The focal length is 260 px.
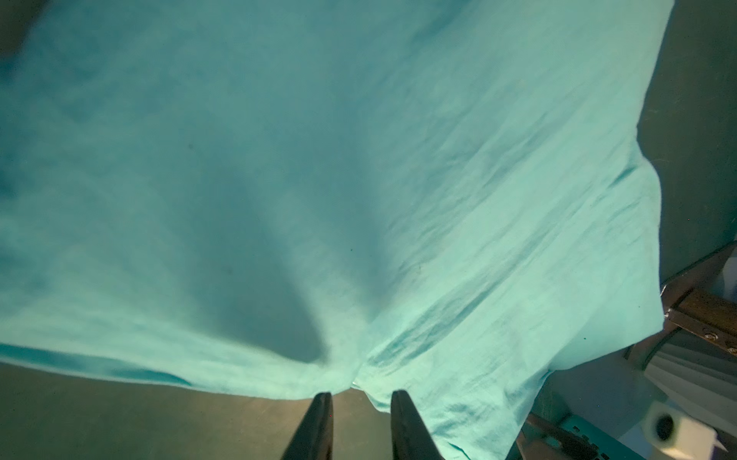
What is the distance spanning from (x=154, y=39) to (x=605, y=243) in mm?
235

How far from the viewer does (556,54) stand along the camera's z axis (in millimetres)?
102

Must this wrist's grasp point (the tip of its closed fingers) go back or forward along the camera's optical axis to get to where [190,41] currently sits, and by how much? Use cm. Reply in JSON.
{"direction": "back", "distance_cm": 2.1}

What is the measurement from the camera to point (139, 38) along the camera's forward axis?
2.81 inches

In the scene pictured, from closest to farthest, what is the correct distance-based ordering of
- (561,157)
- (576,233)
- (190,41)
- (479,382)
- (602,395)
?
(190,41)
(561,157)
(576,233)
(479,382)
(602,395)

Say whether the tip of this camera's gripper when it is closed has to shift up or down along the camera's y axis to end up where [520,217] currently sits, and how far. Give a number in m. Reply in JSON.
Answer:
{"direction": "up", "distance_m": 0.058}

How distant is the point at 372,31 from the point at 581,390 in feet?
1.67

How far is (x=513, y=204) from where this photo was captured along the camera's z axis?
118 millimetres

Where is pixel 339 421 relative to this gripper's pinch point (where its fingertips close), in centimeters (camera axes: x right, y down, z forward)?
(-2.0, 8.7, 10.9)

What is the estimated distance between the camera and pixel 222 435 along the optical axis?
0.17 metres

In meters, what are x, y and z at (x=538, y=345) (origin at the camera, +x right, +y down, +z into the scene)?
(0.123, 0.073, 0.182)

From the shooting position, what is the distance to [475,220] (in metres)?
0.12

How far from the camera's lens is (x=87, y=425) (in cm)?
13.2

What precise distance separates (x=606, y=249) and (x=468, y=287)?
0.340ft

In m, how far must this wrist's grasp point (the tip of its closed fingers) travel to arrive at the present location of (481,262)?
0.08

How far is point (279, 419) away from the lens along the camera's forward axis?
18.0cm

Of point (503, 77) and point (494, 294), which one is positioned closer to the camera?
point (503, 77)

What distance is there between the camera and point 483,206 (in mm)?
113

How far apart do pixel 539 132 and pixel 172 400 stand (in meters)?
0.23

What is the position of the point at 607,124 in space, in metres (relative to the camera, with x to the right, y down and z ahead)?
(0.118, -0.051, 0.125)

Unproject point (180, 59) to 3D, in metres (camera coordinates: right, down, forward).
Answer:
(-0.054, -0.049, 0.075)

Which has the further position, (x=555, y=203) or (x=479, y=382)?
(x=479, y=382)

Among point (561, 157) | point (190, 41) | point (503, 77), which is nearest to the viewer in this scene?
point (190, 41)

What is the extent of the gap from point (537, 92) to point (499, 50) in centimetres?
2.4

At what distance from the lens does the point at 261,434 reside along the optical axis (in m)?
0.18

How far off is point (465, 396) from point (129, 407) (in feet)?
0.68
